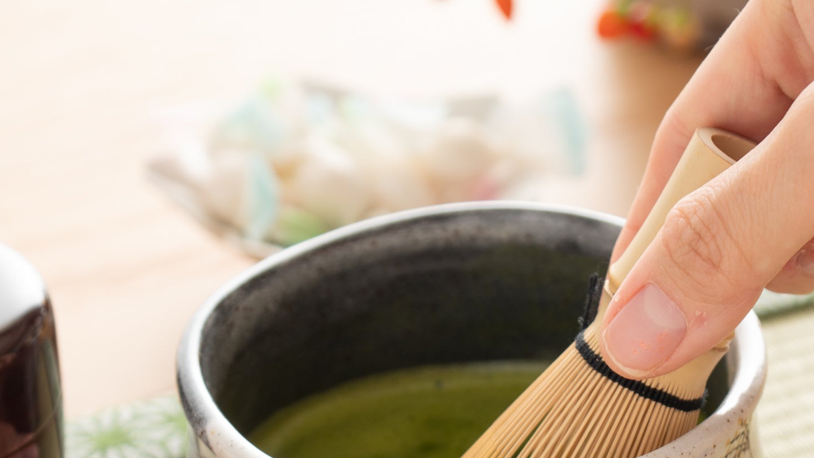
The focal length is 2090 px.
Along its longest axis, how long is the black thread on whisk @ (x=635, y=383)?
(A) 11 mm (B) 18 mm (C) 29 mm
C
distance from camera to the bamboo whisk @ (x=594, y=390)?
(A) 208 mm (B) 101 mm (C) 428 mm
C
